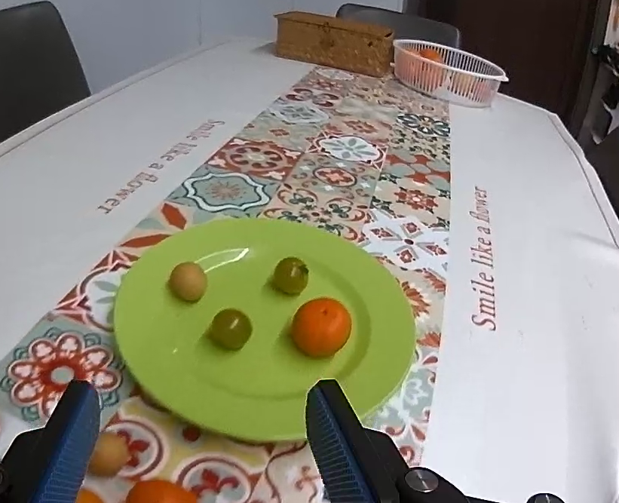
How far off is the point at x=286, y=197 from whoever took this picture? Looks like 0.495 metres.
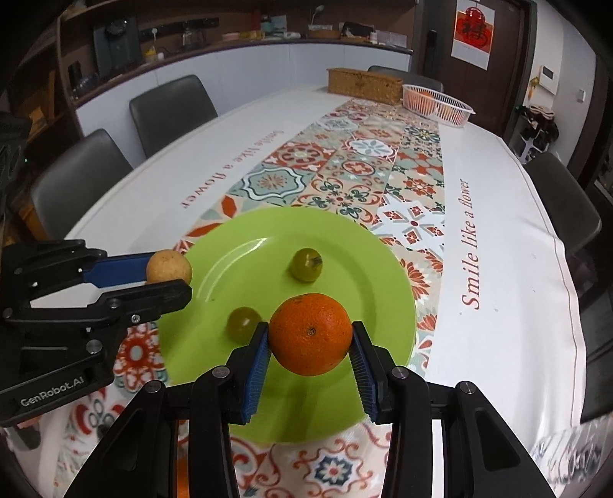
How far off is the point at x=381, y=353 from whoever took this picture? Looks like 0.088 metres.
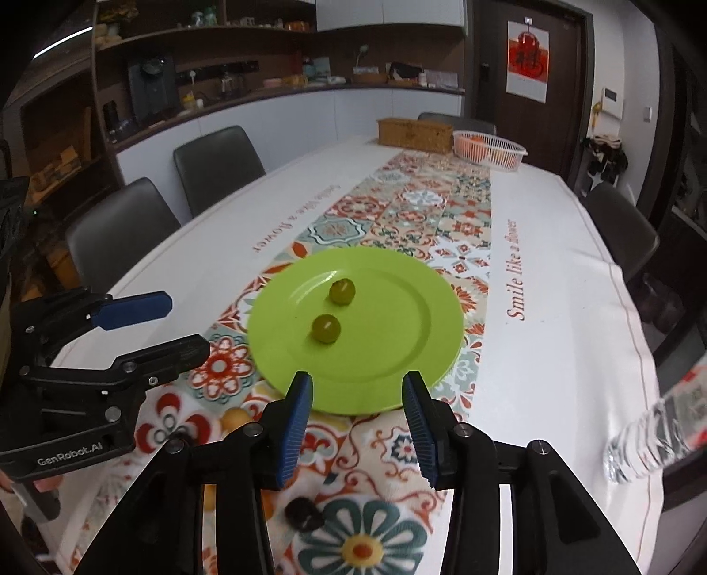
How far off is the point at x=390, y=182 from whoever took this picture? Looks like 0.571 metres.
